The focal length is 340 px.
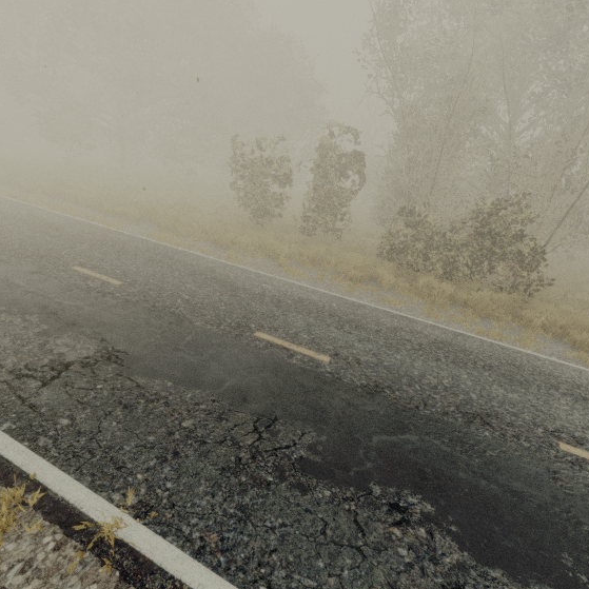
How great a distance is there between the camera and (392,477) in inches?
146

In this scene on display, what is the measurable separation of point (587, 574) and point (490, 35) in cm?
2209

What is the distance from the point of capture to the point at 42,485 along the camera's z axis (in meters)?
3.22

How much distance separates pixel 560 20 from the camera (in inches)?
437

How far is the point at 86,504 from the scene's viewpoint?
10.1ft

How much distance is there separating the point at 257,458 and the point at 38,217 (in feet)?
41.5

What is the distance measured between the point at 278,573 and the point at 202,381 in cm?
264

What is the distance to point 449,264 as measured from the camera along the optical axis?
11645 mm

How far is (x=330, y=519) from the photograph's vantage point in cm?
319

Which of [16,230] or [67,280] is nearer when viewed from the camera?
[67,280]

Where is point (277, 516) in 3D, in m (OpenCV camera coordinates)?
(-0.16, 2.15, 3.16)

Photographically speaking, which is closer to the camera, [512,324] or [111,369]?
[111,369]

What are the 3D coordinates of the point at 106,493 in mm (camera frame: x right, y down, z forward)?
(-1800, 1921, 3197)

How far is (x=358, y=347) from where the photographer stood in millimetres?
6443

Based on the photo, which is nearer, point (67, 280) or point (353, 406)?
point (353, 406)

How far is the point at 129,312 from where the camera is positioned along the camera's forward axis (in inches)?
253

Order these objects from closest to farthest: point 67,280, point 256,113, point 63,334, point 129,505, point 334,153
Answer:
point 129,505 → point 63,334 → point 67,280 → point 334,153 → point 256,113

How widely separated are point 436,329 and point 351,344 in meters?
2.80

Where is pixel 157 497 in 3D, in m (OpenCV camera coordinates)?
(-1.32, 1.98, 3.21)

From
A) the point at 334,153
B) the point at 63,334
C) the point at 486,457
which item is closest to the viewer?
the point at 486,457

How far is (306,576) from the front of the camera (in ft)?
8.96

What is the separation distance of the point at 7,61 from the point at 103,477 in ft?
107

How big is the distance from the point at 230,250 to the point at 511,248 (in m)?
9.41
